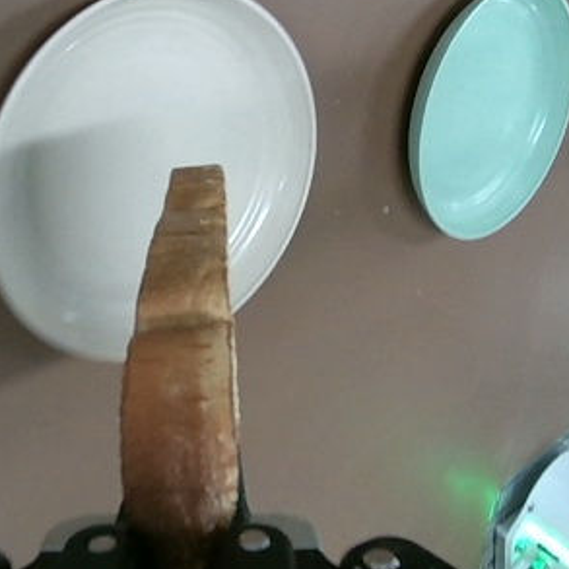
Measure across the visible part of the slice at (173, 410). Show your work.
True size ≈ 1.9 cm
Edge pixels: (121, 410), (237, 410)
Size in the image = 237 - 121 = 116 px
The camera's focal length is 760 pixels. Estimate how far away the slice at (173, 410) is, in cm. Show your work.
Distance = focal length × true size / size in the image = 760 × 1.9 / 116 = 12.4 cm
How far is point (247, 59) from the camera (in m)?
0.41
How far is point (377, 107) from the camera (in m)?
0.52
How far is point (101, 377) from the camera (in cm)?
43.0
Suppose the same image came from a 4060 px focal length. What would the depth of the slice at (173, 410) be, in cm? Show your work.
Distance = focal length × true size / size in the image = 4060 × 1.9 / 116 = 66.5 cm
